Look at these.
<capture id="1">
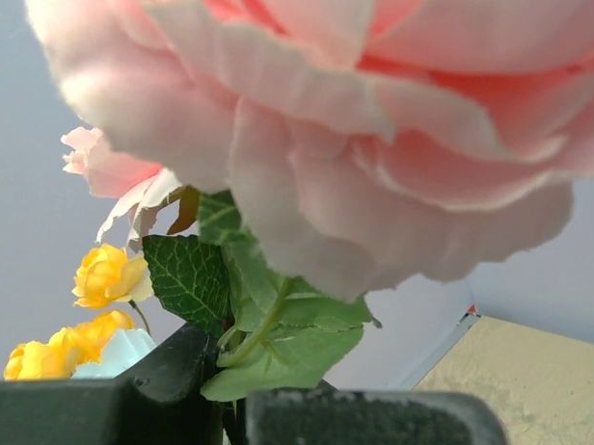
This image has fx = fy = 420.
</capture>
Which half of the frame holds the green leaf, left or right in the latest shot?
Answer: left
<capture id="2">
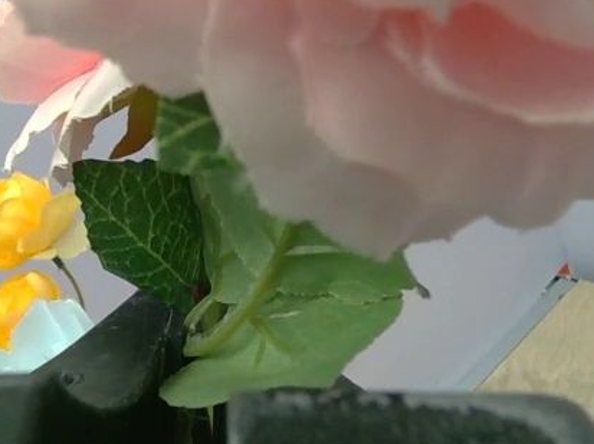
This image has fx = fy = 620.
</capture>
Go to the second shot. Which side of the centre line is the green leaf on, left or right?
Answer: left
